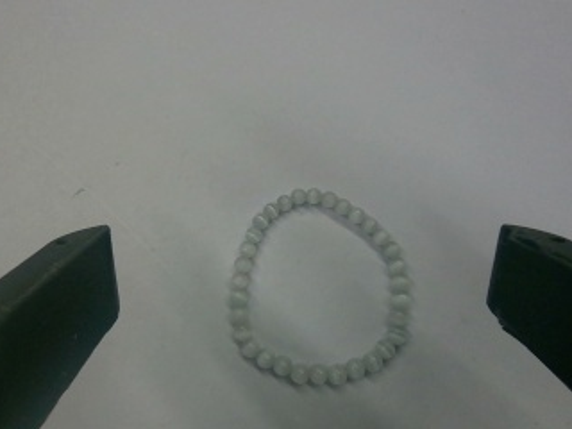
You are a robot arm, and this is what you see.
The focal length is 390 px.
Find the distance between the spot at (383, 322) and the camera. Approx. 12.9cm
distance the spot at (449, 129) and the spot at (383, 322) Approx. 8.3cm
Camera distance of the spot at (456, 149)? Approx. 15.6cm
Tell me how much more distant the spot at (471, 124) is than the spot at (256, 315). Approx. 2.9cm
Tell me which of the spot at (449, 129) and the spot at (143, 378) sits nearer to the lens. The spot at (143, 378)
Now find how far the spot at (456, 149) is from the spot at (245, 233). Approx. 8.9cm
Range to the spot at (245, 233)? Approx. 14.2cm
